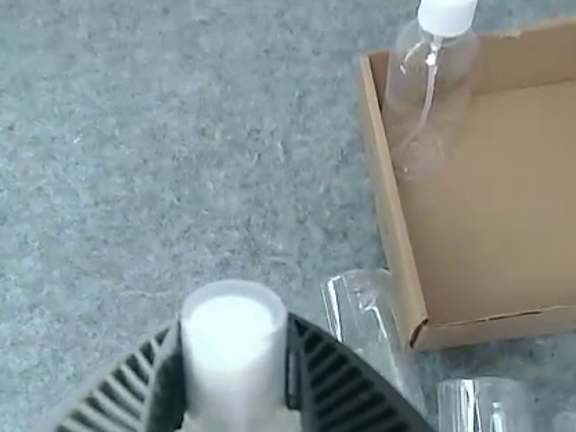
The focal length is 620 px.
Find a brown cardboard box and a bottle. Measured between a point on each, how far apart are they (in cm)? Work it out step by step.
Brown cardboard box: at (564, 216), depth ~ 34.7 cm
Bottle: at (434, 56), depth ~ 28.9 cm
Offset in the image plane ~ 11.1 cm
Depth offset = 34.7 - 28.9 = 5.8 cm
Distance = sqrt(offset in the image plane**2 + depth offset**2) = sqrt(11.1**2 + 5.8**2) = 12.5 cm
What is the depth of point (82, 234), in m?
0.38
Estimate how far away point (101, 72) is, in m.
0.43
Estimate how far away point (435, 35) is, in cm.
27.9
